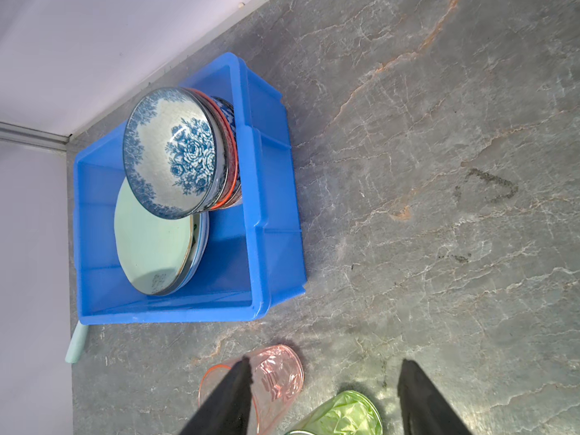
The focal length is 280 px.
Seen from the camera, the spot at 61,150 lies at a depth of seventy-eight centimetres.
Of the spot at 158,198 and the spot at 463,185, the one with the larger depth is the spot at 158,198.
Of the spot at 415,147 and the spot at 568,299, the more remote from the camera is the spot at 415,147.
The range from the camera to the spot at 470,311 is twenty-four centimetres.
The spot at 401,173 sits twenty-eight centimetres from the camera.
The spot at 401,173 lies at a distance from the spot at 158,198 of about twenty-six centimetres.
